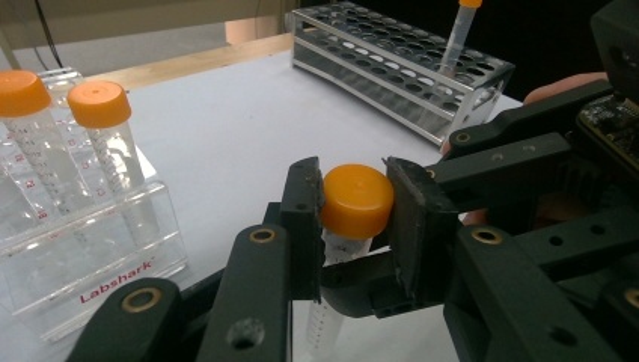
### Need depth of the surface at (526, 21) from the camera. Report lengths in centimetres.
Roughly 77.7 centimetres.

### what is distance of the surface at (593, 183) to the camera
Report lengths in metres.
Roughly 0.102 metres.

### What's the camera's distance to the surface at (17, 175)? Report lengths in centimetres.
Roughly 15.9 centimetres.

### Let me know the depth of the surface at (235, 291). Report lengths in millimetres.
Roughly 55 millimetres.

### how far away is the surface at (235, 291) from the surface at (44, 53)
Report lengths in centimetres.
Roughly 156.0 centimetres.

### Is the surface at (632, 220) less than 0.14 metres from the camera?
Yes.

